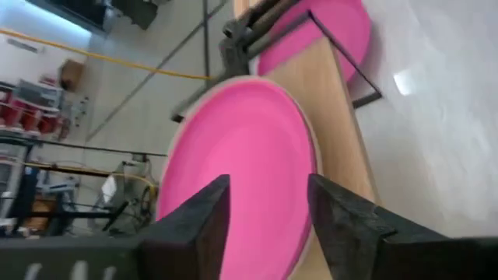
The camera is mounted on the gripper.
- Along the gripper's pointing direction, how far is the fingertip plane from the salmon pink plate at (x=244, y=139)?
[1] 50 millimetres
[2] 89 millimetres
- [2]
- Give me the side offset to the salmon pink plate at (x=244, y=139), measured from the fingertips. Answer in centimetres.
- 1.5 centimetres left
